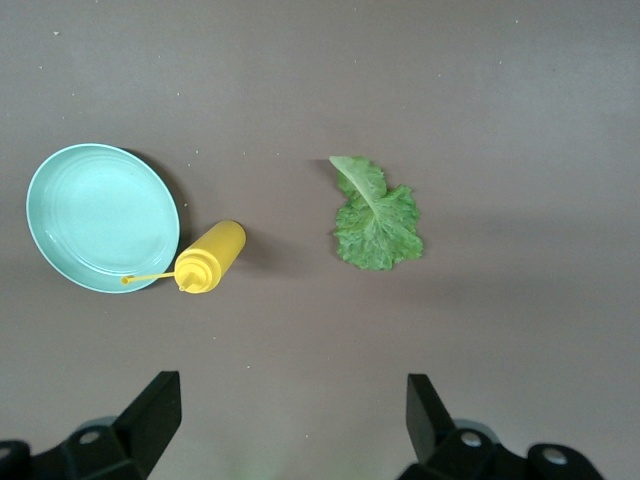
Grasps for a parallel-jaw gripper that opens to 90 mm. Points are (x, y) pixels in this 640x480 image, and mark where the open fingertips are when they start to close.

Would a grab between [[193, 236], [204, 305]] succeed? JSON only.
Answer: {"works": true}

